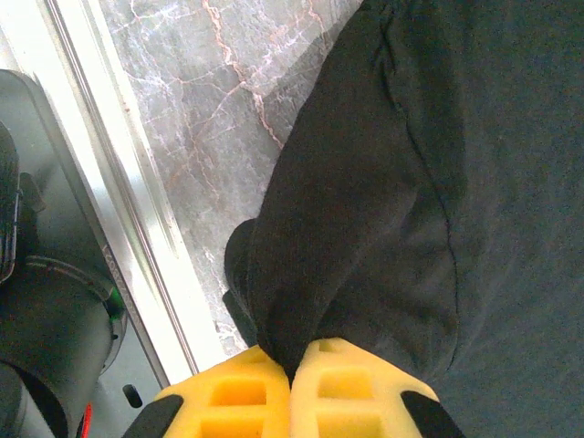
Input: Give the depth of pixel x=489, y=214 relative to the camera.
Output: approx. 177 millimeters
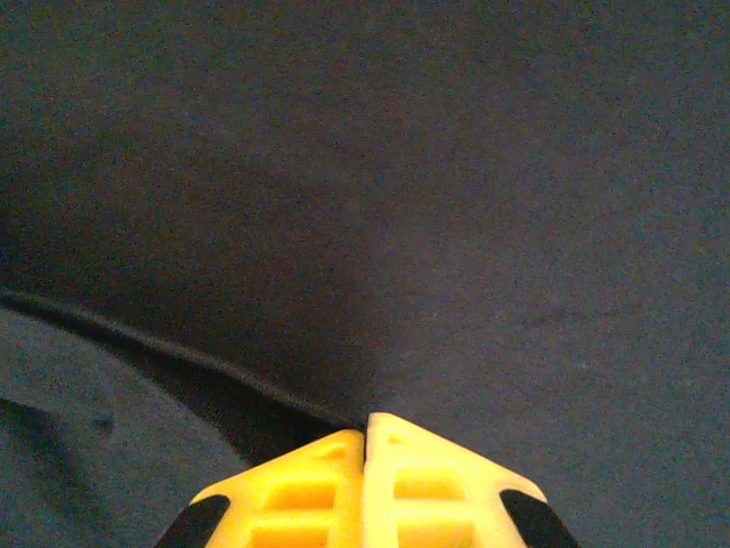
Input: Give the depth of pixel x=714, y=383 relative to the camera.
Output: approx. 152 millimeters
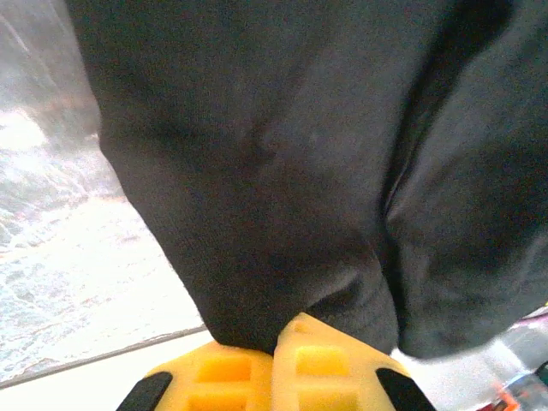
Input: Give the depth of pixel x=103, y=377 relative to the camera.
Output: approx. 162 millimeters
